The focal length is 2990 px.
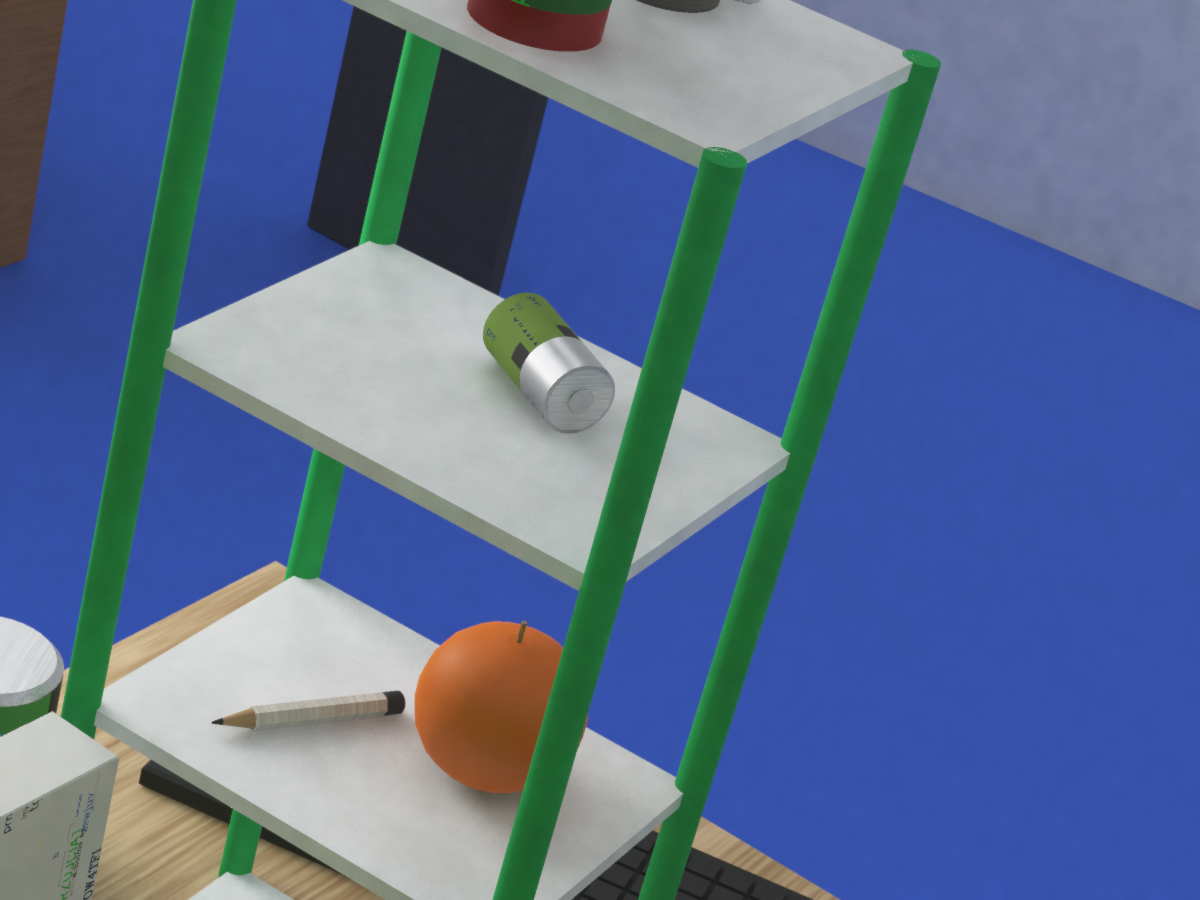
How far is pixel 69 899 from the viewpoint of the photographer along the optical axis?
4.278 feet

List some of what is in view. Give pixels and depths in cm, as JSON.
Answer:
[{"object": "battery", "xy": [548, 363], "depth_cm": 123.1}]

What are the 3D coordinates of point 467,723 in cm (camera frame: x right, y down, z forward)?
(-5.7, 11.8, 128.7)

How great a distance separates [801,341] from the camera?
4.011 metres

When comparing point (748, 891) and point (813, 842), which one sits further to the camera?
point (813, 842)

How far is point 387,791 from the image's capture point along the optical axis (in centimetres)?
130.9

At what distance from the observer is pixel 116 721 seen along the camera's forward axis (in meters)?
1.306

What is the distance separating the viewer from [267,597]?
1418 mm

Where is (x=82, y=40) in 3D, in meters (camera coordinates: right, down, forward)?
(-0.742, -0.587, 4.295)

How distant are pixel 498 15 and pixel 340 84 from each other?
109.25 inches

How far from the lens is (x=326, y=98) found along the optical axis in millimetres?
4324

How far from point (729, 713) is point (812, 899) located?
0.308m

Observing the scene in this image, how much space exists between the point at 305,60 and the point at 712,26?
331.8cm

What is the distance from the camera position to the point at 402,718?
1.359 meters

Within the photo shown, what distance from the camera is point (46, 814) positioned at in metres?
1.255

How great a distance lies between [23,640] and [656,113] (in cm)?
55.0

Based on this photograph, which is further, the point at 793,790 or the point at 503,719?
the point at 793,790

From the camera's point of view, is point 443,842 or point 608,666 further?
point 608,666
